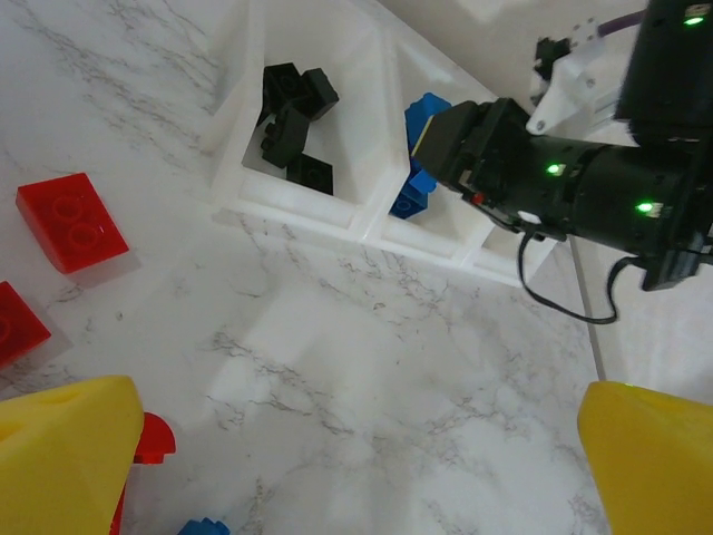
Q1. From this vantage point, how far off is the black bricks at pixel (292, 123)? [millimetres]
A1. 324 mm

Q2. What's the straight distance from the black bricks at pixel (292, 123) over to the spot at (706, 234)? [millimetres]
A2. 262 mm

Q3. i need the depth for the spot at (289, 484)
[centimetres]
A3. 27.5 cm

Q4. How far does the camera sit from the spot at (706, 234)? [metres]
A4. 0.209 m

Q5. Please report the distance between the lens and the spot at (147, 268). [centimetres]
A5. 25.9 cm

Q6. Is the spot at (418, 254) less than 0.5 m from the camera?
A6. yes

